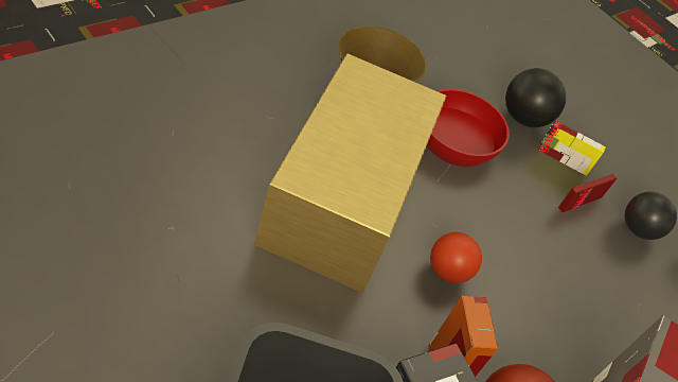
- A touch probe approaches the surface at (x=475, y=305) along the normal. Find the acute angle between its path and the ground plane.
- 90 degrees
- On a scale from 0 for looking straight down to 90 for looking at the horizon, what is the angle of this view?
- 42 degrees
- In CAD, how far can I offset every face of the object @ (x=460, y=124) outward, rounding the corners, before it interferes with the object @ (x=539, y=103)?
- 17 millimetres
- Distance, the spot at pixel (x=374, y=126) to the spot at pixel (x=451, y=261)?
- 118 millimetres
